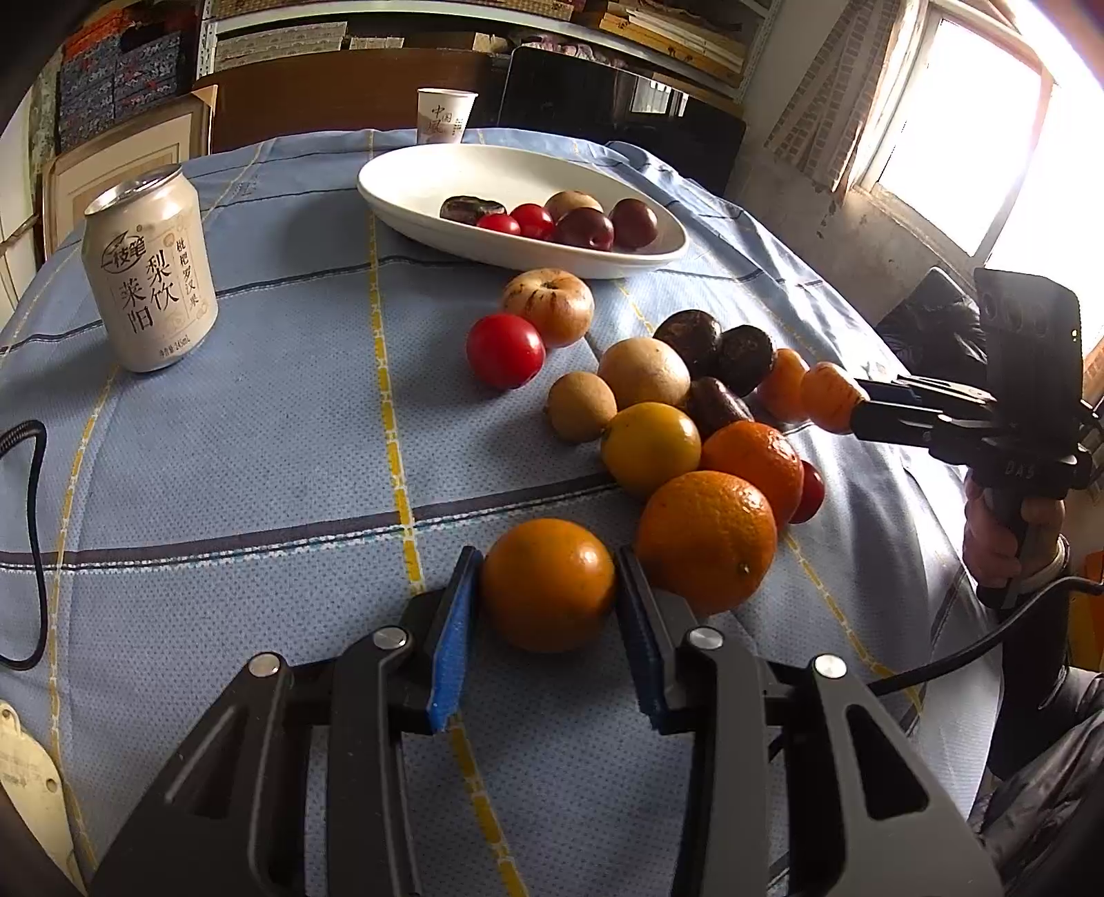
How far off is the paper cup from whoever took this picture?
Options: 4.0 in | 7.5 in | 26.0 in | 14.0 in
Answer: 14.0 in
Before I do anything, I need to know how wide the small red tomato at pixel x=504, y=343 is.
Options: 0.5 in | 0.7 in | 1.9 in | 1.2 in
Answer: 1.2 in
quick check: the white bowl or the small red tomato at pixel x=504, y=343 closer to cam?
Options: the small red tomato | the white bowl
Answer: the small red tomato
Give me the depth of the orange at pixel x=707, y=534.
Options: 8.6 in | 4.5 in
Answer: 4.5 in
